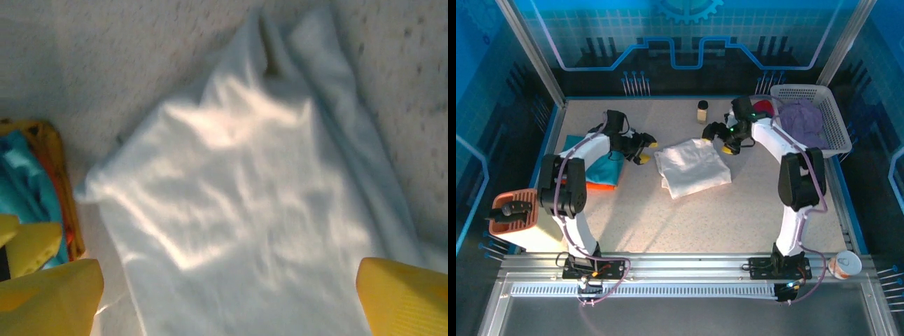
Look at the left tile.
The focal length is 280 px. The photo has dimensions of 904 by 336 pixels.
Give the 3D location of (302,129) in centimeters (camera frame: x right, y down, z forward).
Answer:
(4.0, -2.2, 14.2)

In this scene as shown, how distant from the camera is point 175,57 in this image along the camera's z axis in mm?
213

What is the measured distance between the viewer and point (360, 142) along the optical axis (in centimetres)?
15.0

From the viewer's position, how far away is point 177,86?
0.219 m

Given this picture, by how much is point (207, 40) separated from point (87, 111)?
186 millimetres

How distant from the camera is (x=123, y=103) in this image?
0.266m

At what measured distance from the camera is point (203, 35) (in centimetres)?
19.3

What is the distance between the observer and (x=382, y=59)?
13.5cm

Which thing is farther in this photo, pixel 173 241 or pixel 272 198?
pixel 173 241

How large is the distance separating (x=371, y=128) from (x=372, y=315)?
0.317 feet

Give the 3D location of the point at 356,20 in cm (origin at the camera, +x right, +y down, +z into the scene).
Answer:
(6.7, -7.6, 13.7)

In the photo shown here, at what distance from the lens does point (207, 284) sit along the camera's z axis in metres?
0.220

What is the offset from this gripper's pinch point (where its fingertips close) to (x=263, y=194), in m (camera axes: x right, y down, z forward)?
(0.022, -0.020, 0.073)

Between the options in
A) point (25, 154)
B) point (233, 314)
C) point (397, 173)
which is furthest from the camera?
point (25, 154)

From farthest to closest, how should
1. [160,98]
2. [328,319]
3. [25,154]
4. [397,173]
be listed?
[25,154]
[160,98]
[328,319]
[397,173]

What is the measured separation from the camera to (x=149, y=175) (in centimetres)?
19.2

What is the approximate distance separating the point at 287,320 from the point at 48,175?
334 mm

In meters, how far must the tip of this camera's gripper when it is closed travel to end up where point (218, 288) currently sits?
0.134

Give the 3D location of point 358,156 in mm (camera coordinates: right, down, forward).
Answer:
(72, -8, 147)

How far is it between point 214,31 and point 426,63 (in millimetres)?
127

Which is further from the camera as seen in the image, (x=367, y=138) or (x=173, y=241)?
(x=173, y=241)

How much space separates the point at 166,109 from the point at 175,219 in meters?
0.084

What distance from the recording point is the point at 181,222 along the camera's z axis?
0.673ft

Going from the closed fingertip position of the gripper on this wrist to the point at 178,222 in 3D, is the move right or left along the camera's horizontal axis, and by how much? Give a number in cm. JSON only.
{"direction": "left", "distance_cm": 3.6}

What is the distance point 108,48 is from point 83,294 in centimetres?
24.3

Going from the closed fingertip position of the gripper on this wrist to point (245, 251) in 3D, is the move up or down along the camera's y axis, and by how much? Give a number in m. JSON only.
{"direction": "down", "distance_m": 0.021}
